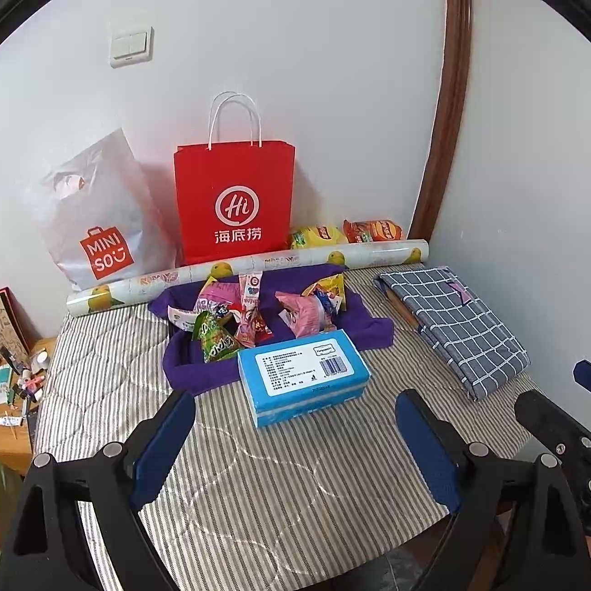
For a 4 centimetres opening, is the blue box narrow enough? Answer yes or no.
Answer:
no
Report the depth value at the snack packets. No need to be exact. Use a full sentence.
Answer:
The distance between the lens and the snack packets is 41 centimetres.
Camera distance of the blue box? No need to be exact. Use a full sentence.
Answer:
Measured from the camera, the blue box is 34 centimetres away.
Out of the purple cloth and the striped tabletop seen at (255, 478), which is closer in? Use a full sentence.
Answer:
Out of the purple cloth and the striped tabletop, closest to the camera is the striped tabletop.
